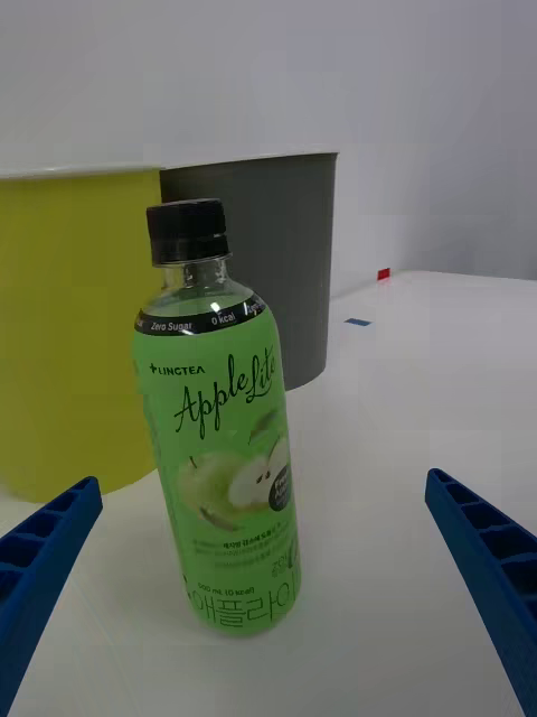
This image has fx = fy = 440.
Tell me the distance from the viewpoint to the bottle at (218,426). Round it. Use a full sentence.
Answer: From the lens, the bottle at (218,426) is about 17 cm away.
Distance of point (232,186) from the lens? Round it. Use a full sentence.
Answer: In this image, the depth of point (232,186) is roughly 37 cm.
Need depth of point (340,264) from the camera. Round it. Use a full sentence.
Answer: The depth at point (340,264) is 74 cm.
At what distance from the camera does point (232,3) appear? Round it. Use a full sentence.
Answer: Looking through the camera, point (232,3) is about 51 cm away.
